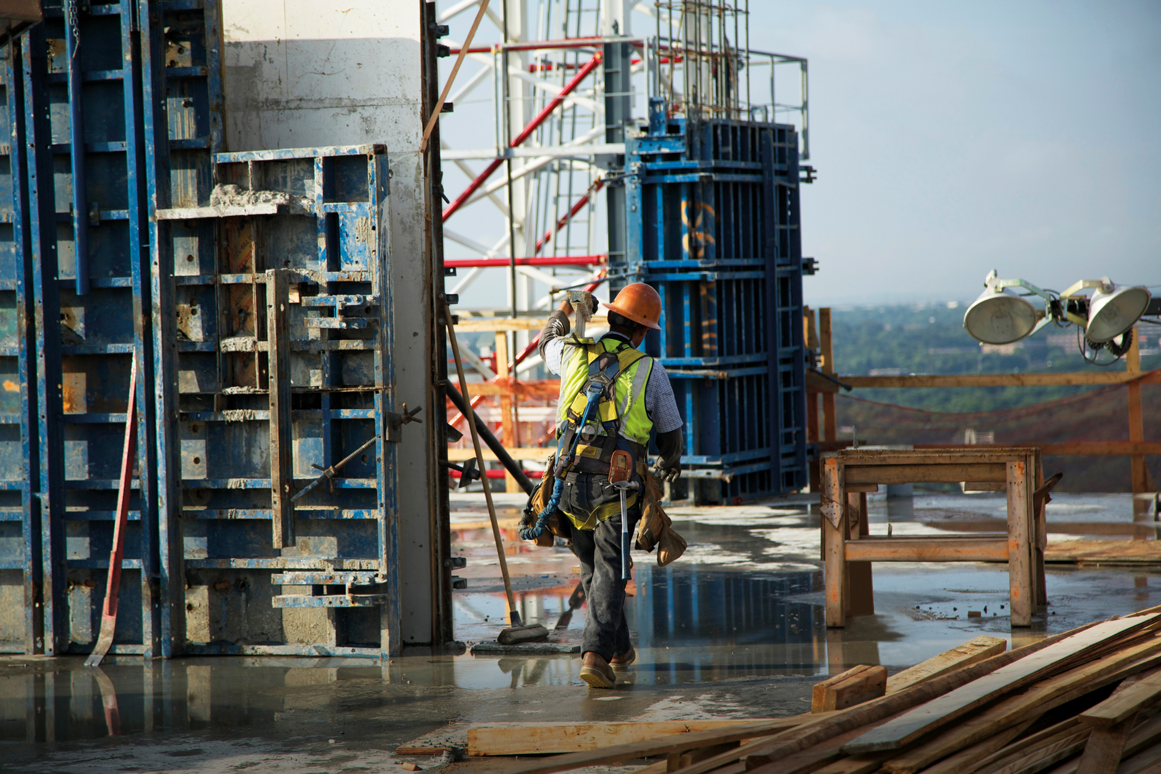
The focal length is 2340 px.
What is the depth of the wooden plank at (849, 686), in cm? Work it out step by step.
Endpoints: (812, 700), (887, 675)
Actual size ≈ 34.6 cm
Apparent size = √((887 − 812)² + (700 − 675)²) = 79 px
Distance = focal length × actual size ÷ apparent size = 2340 × 34.6 ÷ 79 = 1024.9 cm
